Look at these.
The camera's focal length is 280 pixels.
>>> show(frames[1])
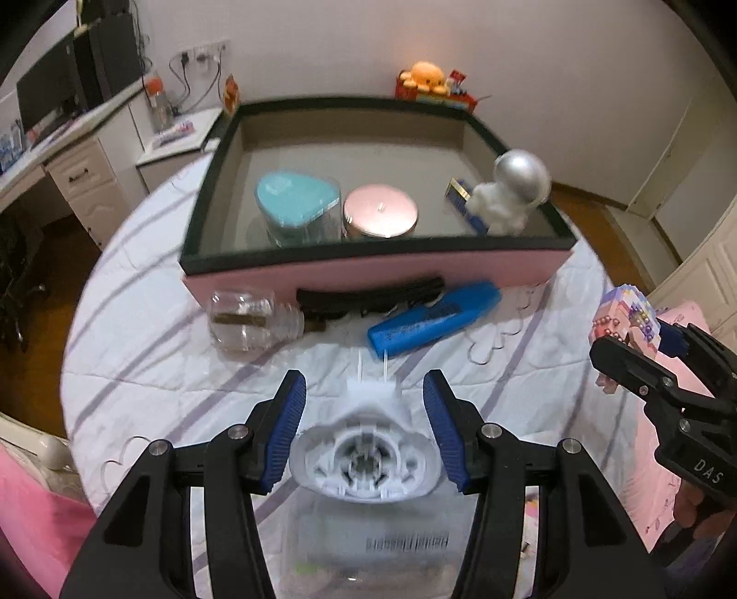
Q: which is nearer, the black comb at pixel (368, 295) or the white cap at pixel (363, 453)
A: white cap
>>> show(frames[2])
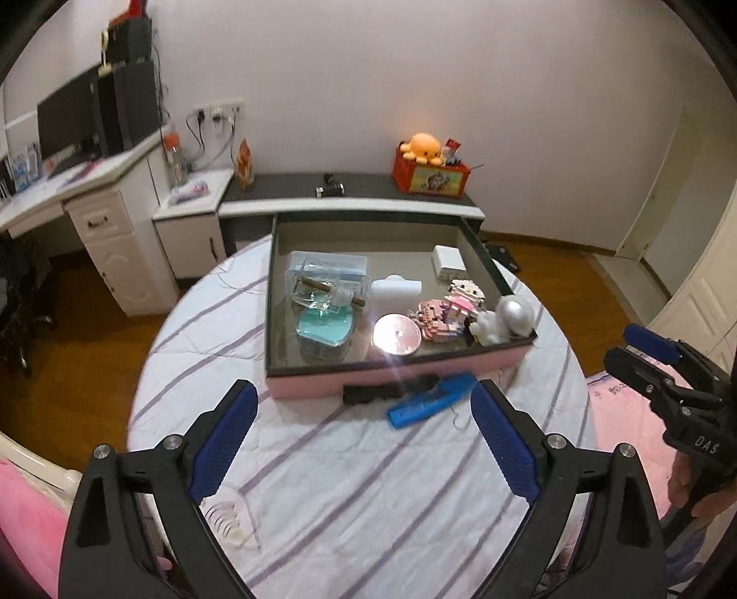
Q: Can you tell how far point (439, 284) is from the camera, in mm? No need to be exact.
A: 380
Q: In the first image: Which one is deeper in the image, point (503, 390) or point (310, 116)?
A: point (310, 116)
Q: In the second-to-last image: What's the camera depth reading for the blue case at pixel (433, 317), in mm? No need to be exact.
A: 178
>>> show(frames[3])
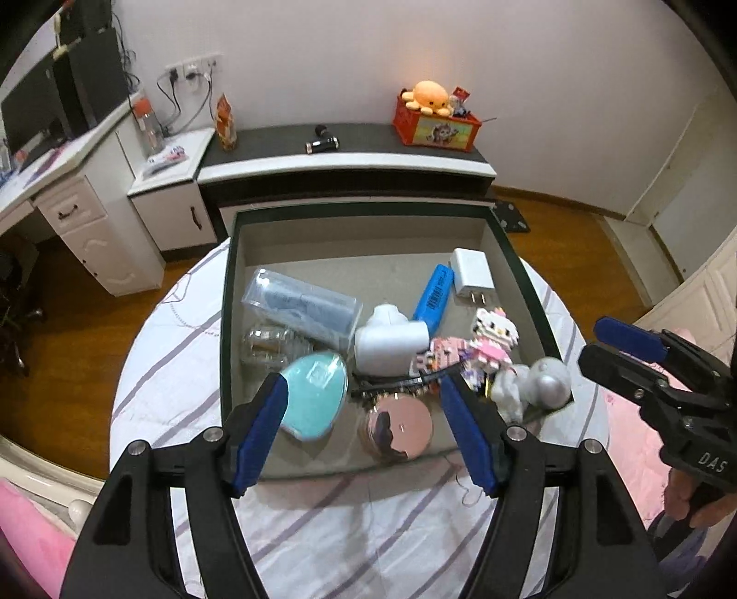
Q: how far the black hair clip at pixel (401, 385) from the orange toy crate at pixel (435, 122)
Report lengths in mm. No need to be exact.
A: 1089
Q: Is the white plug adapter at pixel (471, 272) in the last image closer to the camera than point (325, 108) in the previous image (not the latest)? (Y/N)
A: Y
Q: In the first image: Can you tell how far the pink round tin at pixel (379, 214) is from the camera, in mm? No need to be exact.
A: 158
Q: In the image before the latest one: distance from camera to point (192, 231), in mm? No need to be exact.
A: 978
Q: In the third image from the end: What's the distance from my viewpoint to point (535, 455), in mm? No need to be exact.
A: 64
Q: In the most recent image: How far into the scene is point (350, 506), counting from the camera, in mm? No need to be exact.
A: 184
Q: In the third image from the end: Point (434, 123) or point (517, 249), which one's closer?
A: point (517, 249)
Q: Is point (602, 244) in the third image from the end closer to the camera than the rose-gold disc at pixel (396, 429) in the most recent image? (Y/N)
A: N
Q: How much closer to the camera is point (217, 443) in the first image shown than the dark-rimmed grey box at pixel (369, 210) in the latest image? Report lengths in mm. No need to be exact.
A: 207
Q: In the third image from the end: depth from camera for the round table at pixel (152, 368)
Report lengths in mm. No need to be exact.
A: 147
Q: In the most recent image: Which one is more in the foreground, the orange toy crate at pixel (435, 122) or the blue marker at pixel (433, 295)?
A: blue marker
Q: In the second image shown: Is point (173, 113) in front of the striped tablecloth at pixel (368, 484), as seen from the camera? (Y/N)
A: N
